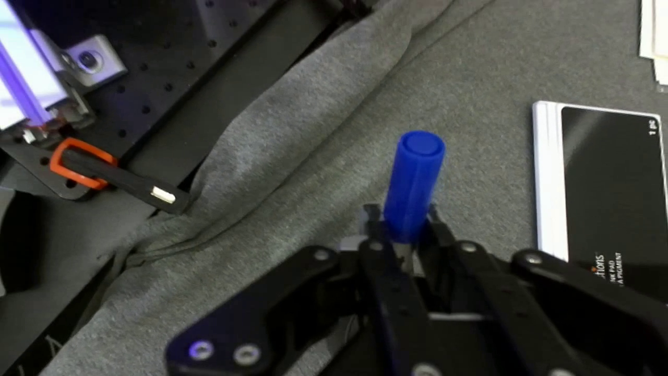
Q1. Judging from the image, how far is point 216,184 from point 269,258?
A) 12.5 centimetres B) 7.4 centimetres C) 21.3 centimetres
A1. B

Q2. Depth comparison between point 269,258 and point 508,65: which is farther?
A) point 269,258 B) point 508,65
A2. B

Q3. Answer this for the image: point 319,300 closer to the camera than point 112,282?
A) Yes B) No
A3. A

